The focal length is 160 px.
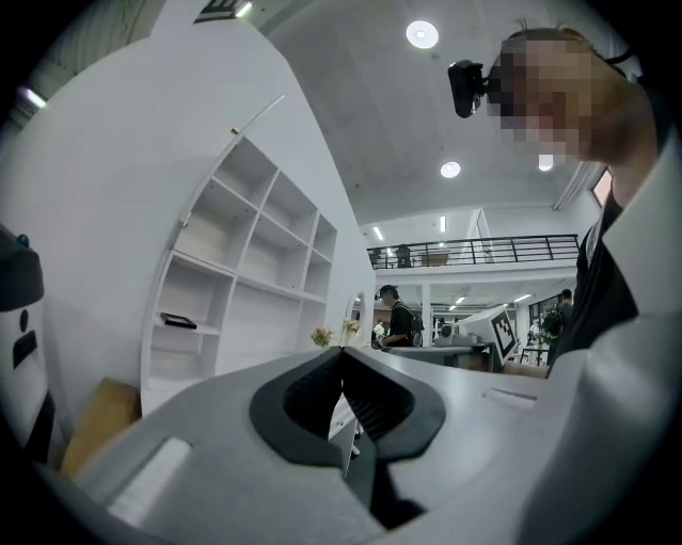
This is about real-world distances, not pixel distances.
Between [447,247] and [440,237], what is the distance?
4.418 feet

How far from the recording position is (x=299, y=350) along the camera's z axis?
1175 mm

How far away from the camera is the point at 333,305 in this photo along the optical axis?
5.761 ft

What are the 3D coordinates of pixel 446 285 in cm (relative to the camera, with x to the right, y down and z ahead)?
(310.5, 38.3, 423.4)

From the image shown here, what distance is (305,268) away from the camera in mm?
1005

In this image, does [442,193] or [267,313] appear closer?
[267,313]

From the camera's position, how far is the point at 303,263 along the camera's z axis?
1.008 metres

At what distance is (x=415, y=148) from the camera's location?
3.787 meters

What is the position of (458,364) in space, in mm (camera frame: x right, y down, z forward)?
(137, 108, 149)

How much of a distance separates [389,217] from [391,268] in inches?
71.40

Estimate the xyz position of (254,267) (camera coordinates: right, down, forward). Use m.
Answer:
(-0.542, -0.033, 0.938)

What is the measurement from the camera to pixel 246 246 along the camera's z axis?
25.74 inches

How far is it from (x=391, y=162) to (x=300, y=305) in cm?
524.2

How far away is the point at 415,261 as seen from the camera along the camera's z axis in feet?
16.294

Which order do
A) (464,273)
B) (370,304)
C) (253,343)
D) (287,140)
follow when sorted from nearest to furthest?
(253,343) < (287,140) < (370,304) < (464,273)

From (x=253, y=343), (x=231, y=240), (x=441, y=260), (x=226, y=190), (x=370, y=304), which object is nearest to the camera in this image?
(x=226, y=190)

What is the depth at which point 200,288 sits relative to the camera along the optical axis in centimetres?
64.5

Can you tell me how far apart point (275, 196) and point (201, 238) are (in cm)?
58.5

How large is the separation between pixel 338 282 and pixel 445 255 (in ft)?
14.400

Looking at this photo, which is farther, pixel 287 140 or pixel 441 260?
pixel 441 260

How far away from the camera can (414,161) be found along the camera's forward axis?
13.601 feet

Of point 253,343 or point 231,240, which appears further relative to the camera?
point 253,343

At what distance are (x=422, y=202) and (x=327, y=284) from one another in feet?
17.376
